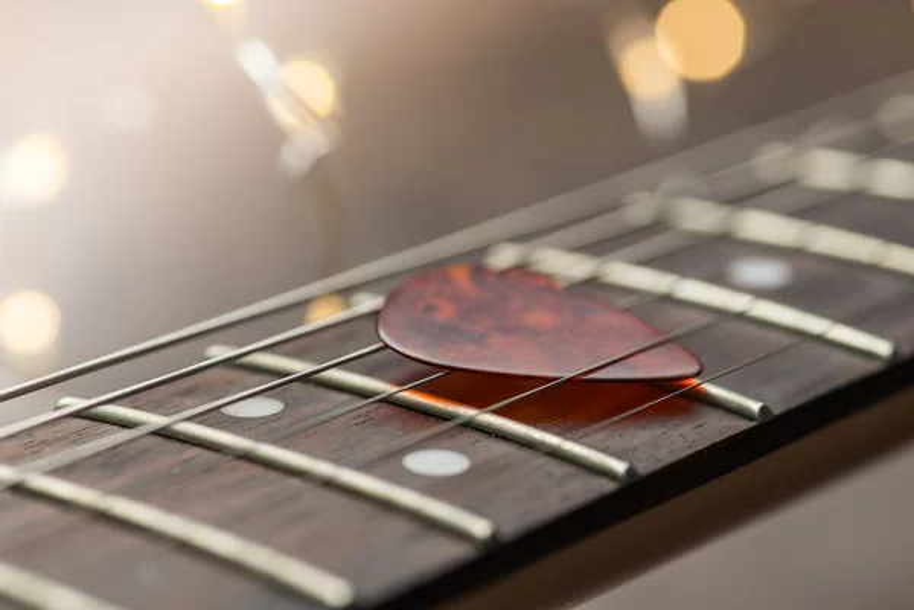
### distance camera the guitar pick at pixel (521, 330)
about 19.3 centimetres

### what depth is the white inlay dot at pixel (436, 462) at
about 17.2 centimetres

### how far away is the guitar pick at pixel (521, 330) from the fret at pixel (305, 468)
about 3.2 centimetres

